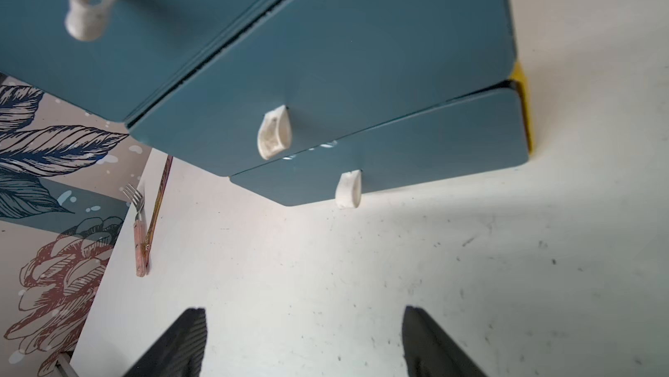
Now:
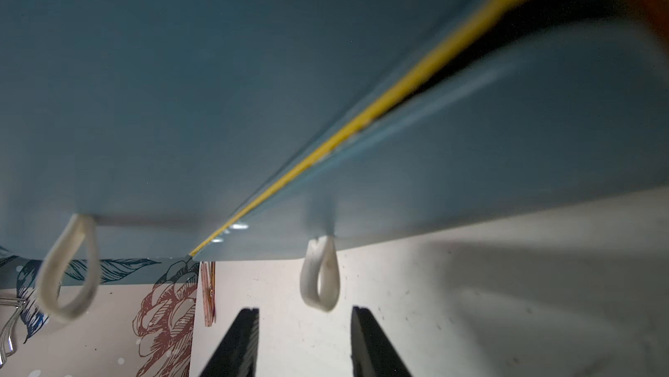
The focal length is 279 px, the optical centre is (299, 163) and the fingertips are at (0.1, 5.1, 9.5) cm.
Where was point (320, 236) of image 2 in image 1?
[354, 170]
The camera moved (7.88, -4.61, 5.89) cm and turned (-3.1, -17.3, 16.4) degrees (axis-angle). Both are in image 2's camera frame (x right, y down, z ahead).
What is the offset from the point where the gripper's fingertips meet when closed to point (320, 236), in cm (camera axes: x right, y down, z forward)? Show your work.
Same point in image 1: (354, 170)
Lens distortion: small
Corrected for the turn = (354, 170) rotated by (3.1, 17.3, -16.4) degrees = (447, 124)
Shift in x = 447 - 320 = 127 px
Pixels from centre = 447 - 299 = 148 px
Depth = (focal length * move right - pixels from centre * move ahead) / shift = (279 * 7.88 - 148 * 5.89) / 127 = (2198.52 - 871.72) / 127 = 1326.8 / 127 = 10.4 cm
Right of the camera = (x - centre x) * depth / focal length = (320 - 299) * 10.4 / 279 = 0.8 cm
Down from the camera = (y - centre y) * depth / focal length = (236 - 163) * 10.4 / 279 = 2.7 cm
Offset = (right, down, depth) - fingertips = (0.8, 2.7, 10.4) - (0.1, 5.1, 9.5) = (0.7, -2.4, 0.9) cm
Between the fingers? no
